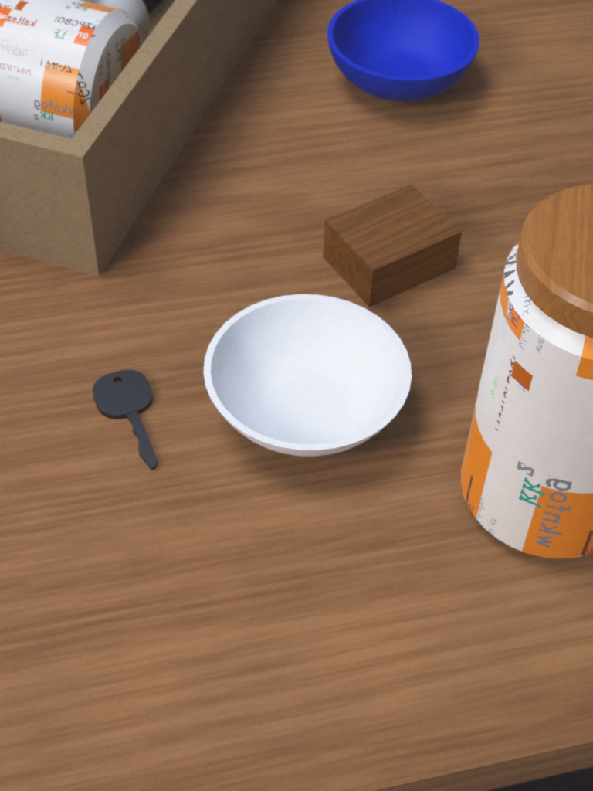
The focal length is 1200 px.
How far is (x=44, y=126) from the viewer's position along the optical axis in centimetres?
60.8

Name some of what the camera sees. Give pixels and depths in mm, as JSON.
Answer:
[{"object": "bowl", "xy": [307, 374], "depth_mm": 559}]

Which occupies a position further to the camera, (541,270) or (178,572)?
(178,572)

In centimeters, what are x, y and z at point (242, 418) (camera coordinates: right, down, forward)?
(-2.4, 1.0, 53.3)

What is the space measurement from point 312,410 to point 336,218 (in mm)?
109

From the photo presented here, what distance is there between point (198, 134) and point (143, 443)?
0.733ft

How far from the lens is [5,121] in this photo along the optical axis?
61.4cm

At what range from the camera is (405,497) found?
20.49 inches

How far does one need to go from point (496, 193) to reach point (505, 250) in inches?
1.78

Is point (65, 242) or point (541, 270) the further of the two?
point (65, 242)

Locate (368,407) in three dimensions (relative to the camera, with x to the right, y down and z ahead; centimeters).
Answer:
(3.3, 0.5, 54.3)

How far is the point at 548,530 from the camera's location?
0.481 metres

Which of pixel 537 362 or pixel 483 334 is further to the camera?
pixel 483 334

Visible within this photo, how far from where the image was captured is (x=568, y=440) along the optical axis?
1.437 ft

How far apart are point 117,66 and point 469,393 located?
0.816 feet

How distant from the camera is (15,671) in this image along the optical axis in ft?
1.518

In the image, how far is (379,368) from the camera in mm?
548

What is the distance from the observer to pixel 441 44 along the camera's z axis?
0.722m
